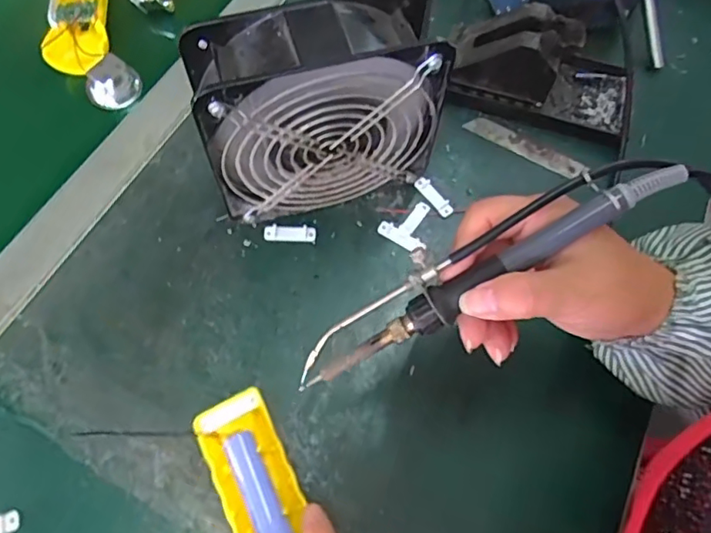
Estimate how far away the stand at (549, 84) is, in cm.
45.2
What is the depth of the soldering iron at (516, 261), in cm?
27.5
